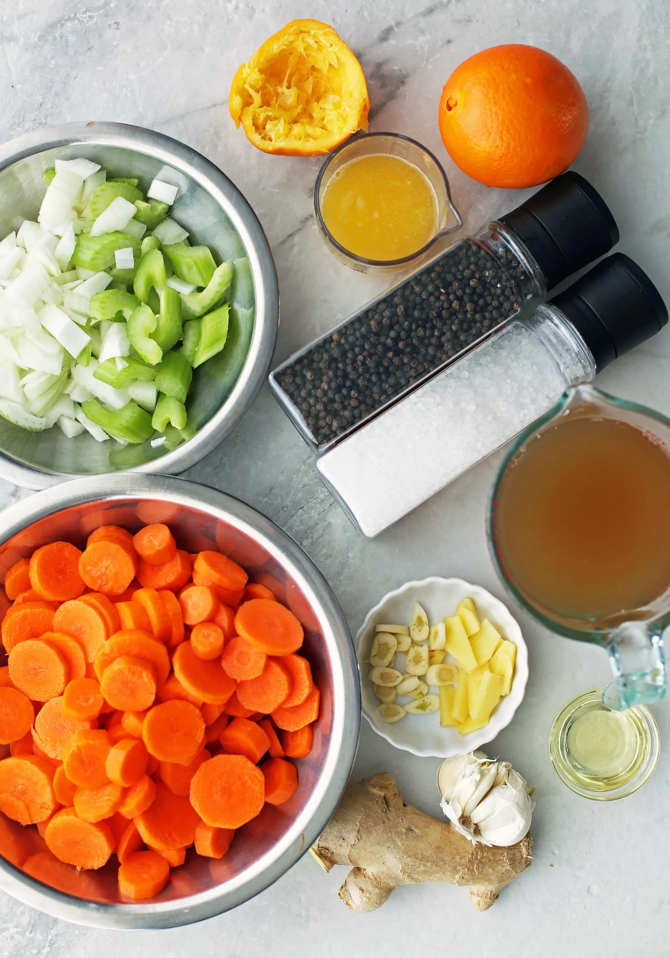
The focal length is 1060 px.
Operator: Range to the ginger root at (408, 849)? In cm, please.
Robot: 55.0 centimetres.
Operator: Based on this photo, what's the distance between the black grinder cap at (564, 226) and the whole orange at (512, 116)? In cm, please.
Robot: 6.0 centimetres.
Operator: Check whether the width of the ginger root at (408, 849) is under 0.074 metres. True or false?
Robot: True.
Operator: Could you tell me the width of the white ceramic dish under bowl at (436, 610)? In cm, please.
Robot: 8.9 centimetres.
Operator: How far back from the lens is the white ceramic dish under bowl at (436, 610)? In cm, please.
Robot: 57.1 centimetres.
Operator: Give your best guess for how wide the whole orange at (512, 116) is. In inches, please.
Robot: 2.8 inches.
